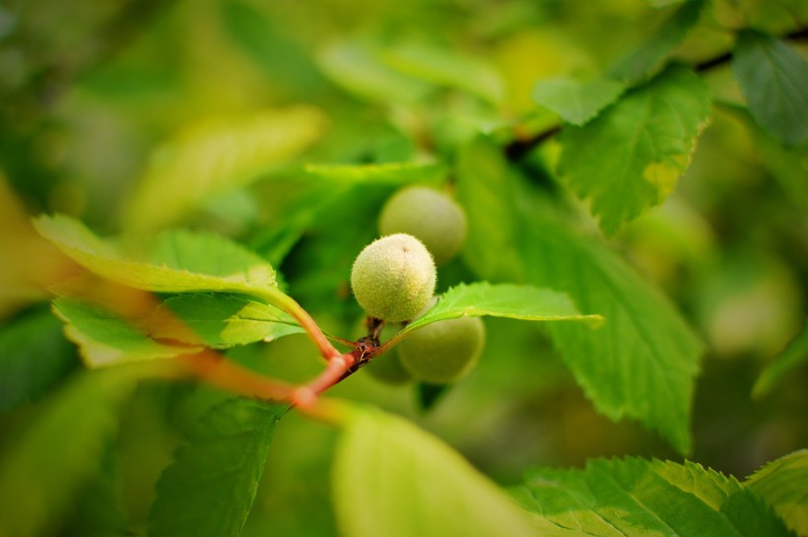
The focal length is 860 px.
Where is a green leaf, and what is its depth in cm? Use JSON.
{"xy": [596, 285], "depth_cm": 17.0}
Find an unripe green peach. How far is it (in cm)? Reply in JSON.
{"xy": [393, 278], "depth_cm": 12.7}
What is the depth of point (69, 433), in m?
0.160
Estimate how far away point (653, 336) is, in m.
0.165
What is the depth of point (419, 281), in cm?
12.8
